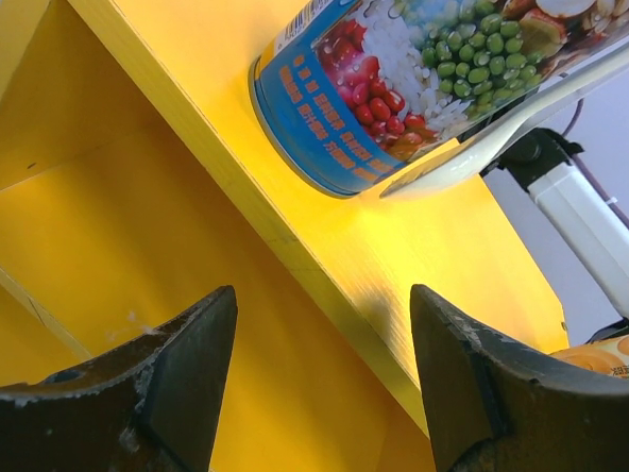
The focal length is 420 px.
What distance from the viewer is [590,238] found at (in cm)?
43.5

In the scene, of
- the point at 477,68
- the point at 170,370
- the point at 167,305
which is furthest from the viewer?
the point at 167,305

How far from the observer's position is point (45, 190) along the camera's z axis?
0.779 ft

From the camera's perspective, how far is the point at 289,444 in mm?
286

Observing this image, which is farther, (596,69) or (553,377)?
(596,69)

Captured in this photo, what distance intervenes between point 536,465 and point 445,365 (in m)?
0.04

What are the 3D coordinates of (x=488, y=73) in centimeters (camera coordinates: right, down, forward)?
(4.6, -4.3, 10.8)

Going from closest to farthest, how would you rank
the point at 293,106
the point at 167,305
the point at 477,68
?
the point at 477,68
the point at 293,106
the point at 167,305

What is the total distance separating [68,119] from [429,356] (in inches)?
7.73

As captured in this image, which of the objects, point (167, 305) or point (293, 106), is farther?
point (167, 305)

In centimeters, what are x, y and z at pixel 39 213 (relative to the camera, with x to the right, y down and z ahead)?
(-15.1, -1.3, 23.0)

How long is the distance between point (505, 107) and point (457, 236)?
11.1 cm

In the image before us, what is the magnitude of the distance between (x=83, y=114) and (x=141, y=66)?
0.11 meters

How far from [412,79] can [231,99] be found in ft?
0.19

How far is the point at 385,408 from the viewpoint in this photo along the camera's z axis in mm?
375

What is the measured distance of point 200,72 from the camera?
0.420 feet

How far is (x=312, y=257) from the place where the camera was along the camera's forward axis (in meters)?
0.13

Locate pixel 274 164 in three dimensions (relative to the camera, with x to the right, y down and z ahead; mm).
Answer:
(-13, -24, 138)

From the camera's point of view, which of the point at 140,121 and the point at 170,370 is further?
the point at 140,121

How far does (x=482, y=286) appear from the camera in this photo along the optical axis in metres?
0.23

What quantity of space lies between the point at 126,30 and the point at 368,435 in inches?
13.20

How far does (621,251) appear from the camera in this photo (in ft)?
1.37

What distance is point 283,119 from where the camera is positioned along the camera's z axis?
13.5cm
